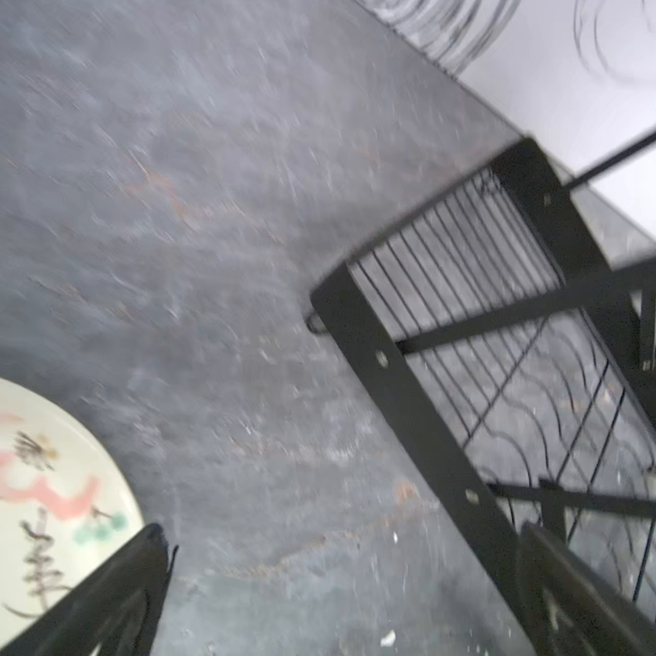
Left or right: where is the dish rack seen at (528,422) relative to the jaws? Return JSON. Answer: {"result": "right"}
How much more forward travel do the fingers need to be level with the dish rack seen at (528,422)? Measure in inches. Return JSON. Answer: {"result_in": 8.2}
